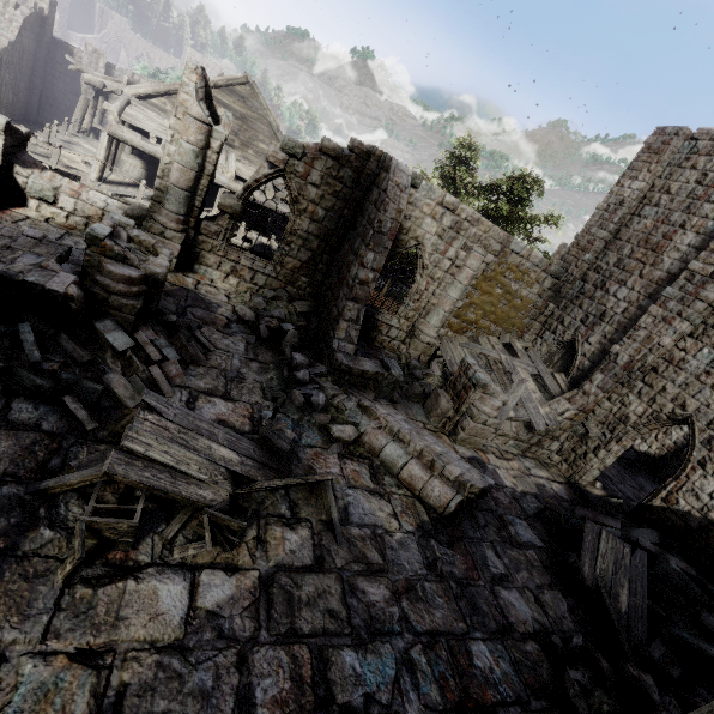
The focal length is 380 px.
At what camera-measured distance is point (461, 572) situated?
291 inches

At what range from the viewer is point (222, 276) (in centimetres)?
1315

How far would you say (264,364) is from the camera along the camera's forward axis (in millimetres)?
10193

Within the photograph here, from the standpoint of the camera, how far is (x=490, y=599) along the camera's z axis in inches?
282

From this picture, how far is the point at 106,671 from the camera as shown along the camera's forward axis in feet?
12.6

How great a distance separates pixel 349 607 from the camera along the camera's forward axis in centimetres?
567

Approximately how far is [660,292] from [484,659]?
13032 mm

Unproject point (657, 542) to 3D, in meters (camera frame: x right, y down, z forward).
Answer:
(8.03, 4.96, 10.10)

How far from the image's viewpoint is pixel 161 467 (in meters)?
5.34

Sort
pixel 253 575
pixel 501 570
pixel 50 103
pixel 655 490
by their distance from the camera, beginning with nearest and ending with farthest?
pixel 253 575 < pixel 501 570 < pixel 655 490 < pixel 50 103

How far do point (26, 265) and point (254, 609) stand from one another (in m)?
6.61

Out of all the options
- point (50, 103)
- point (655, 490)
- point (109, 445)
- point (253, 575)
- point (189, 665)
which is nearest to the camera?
point (189, 665)

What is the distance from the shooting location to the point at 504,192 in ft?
73.2

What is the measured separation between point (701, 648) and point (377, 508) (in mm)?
7737

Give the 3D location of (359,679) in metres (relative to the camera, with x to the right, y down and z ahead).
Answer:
(0.04, 4.23, 4.92)

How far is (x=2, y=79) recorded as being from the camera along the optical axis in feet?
75.4

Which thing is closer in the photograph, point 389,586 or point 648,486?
point 389,586

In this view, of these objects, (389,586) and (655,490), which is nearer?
(389,586)

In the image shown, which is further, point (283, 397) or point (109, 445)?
point (283, 397)

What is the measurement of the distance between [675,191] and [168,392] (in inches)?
694

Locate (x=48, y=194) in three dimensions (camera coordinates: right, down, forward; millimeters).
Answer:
(-8626, -4523, 10880)

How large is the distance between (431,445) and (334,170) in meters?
8.89

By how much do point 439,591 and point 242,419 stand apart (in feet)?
16.3
